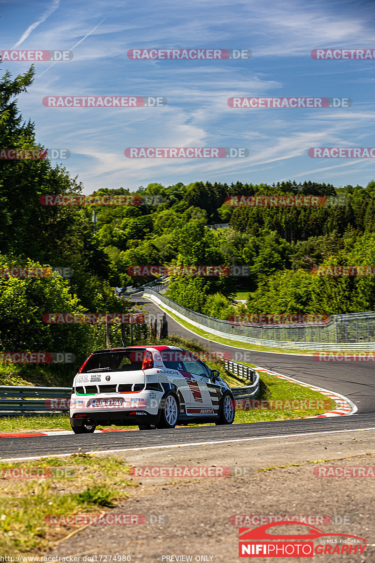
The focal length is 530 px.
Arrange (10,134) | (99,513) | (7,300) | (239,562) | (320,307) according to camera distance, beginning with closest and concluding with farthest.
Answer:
(239,562)
(99,513)
(7,300)
(10,134)
(320,307)

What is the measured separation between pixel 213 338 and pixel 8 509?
53.0 metres

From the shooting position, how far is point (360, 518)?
4176 mm

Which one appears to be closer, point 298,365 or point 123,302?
point 298,365

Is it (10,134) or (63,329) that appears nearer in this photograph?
(63,329)

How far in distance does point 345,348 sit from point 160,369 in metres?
30.3

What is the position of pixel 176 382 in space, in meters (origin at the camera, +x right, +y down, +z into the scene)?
(-0.20, 1.93, 10.17)

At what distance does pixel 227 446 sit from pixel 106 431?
13.3 feet

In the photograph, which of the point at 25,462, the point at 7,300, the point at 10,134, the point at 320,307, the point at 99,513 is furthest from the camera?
the point at 320,307

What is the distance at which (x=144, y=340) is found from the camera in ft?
102

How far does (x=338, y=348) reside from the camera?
38250 millimetres

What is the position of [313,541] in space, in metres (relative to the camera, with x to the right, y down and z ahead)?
(0.89, 1.84, 3.74)

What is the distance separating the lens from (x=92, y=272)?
46844 millimetres

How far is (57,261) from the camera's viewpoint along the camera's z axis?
34.0 m

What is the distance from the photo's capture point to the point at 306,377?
2720 cm

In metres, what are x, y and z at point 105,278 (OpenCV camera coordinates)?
(-7.62, -0.28, 49.22)

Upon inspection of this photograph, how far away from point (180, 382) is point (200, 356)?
24.1m

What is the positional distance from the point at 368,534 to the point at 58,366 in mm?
17160

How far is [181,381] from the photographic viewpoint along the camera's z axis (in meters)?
10.3

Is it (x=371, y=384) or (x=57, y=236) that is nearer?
(x=371, y=384)

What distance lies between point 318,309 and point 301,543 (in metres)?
70.1

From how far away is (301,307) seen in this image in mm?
78938

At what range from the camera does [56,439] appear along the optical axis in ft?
27.5
